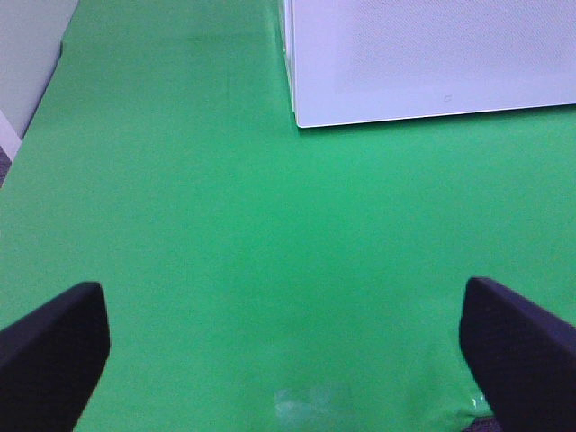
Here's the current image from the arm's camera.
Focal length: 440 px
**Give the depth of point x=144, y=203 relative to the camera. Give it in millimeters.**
Approximately 495mm.

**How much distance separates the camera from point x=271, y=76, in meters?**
Approximately 0.656m.

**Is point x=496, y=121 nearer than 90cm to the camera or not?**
Yes.

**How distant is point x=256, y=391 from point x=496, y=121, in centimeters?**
Approximately 43.3cm.

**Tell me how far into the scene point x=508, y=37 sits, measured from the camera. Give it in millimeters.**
Approximately 490mm.

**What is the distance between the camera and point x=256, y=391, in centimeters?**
Approximately 35.4cm.

